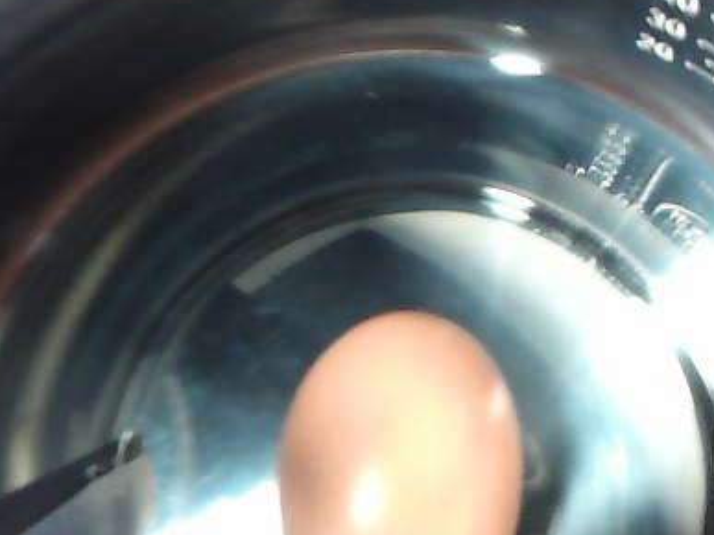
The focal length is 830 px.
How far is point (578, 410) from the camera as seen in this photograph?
18.8cm

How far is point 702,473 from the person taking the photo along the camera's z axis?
0.116 metres

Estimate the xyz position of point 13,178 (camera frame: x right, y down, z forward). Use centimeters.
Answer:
(-6.0, -1.6, 15.5)

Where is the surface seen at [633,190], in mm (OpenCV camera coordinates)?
(60, -17, 176)

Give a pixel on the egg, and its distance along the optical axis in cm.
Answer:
(395, 486), 12.4 cm

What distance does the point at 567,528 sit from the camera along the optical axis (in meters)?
0.179

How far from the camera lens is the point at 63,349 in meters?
0.179

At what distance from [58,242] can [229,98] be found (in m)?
0.044

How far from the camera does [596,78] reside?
0.159 metres

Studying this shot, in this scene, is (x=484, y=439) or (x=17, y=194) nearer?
(x=484, y=439)

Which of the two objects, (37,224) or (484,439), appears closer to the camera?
(484,439)

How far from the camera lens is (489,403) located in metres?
0.130

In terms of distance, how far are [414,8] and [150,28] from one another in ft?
0.152

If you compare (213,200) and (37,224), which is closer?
(37,224)

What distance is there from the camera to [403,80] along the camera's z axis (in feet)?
0.563

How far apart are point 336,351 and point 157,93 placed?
0.061 meters

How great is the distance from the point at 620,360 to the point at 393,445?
86 mm

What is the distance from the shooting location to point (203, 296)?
19.7 cm
